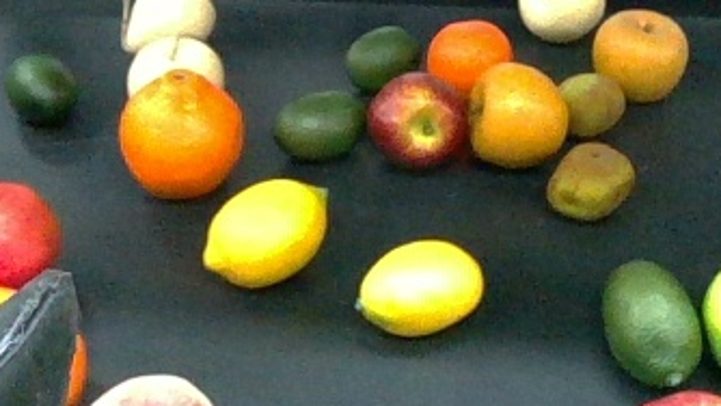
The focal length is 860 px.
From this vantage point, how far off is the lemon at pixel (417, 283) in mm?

591 mm.

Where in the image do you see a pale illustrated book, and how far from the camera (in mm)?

This image doesn't seem to have a pale illustrated book in it.

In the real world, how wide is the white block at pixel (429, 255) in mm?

I'd need a view that shows the white block, and this one doesn't.

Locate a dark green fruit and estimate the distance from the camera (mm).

(650, 325), 558 mm

